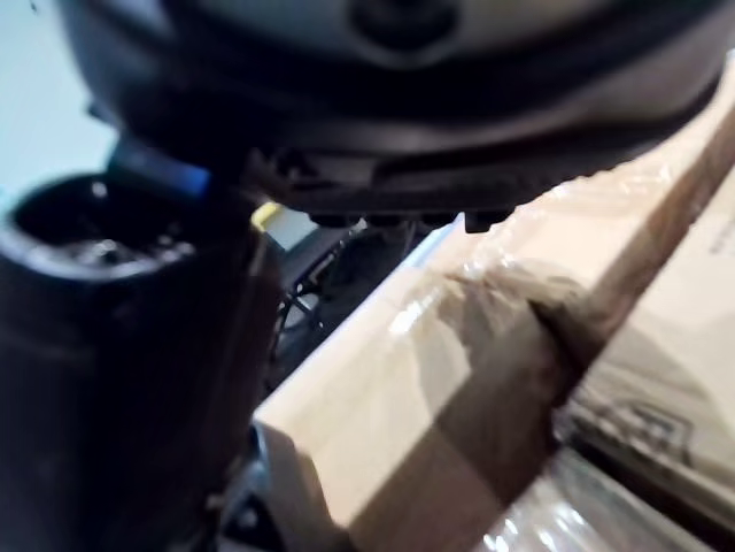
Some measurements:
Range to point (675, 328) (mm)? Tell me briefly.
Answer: From where the picture was taken, point (675, 328) is about 128 millimeters away.
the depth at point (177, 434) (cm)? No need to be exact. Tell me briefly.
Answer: Point (177, 434) appears at a camera distance of 6 centimeters.
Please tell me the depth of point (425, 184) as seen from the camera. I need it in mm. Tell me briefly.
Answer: Point (425, 184) is at a depth of 62 millimeters.
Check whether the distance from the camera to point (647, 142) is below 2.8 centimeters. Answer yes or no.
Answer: No
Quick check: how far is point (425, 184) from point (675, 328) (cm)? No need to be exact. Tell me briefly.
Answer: The actual distance between point (425, 184) and point (675, 328) is close to 13 centimeters.
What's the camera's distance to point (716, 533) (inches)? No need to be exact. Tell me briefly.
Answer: The camera is separated from point (716, 533) by 3 inches.
